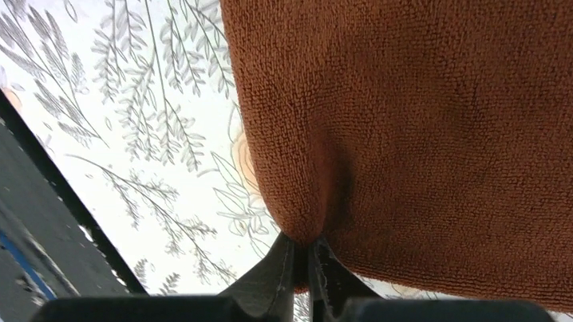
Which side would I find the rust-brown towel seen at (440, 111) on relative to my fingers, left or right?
right
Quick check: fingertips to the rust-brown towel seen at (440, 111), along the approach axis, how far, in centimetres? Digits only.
1.3
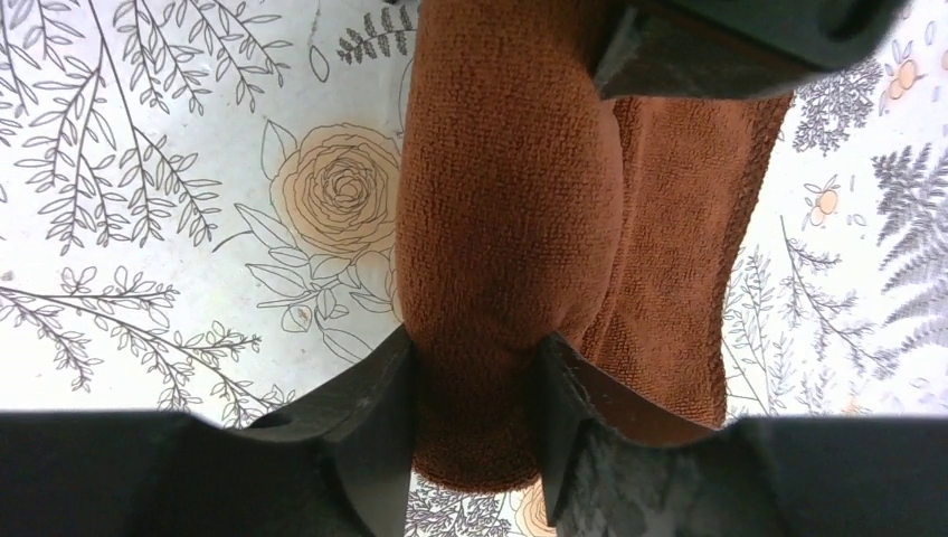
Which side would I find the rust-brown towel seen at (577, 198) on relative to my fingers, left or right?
right
